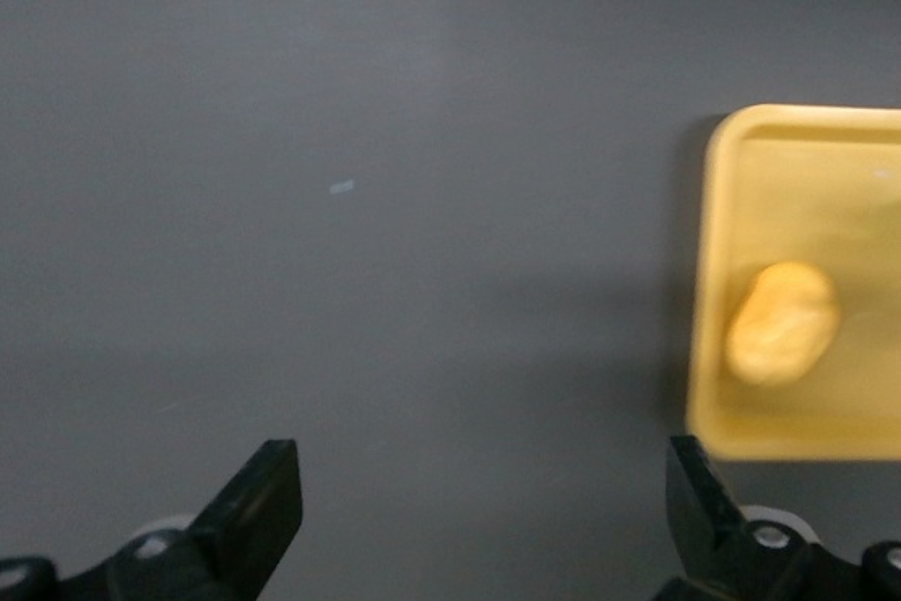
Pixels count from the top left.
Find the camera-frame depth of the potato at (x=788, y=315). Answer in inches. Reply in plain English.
Measured from the camera, the potato at (x=788, y=315) is 17.2 in away.
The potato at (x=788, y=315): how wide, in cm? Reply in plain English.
The potato at (x=788, y=315) is roughly 6.4 cm across.
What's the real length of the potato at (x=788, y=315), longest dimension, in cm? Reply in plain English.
The true length of the potato at (x=788, y=315), not its pixel size, is 9.4 cm.
